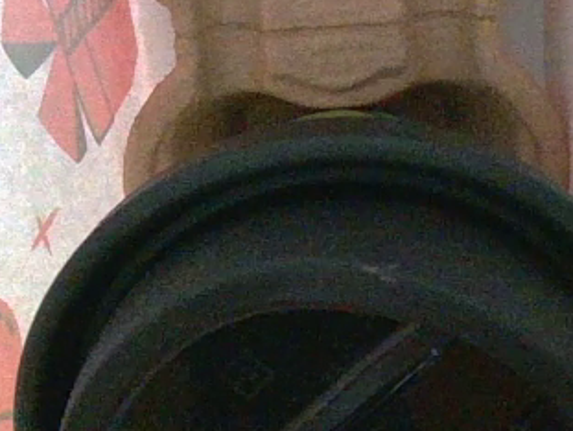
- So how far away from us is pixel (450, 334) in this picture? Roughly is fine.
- 7 cm from the camera.
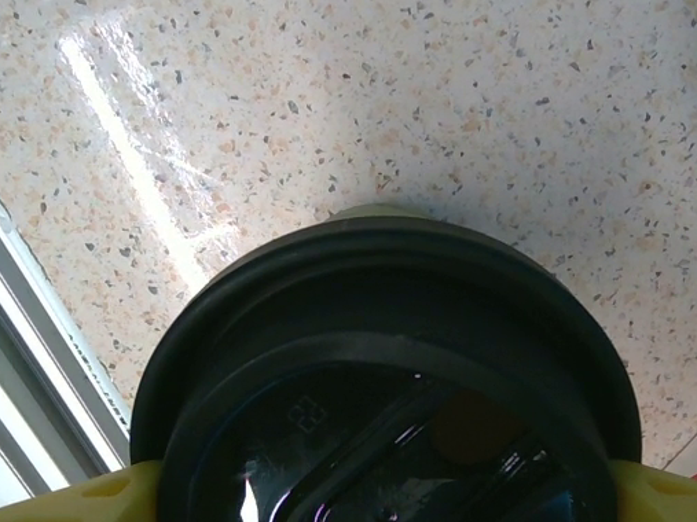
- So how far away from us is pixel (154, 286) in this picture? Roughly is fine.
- 20 cm from the camera.
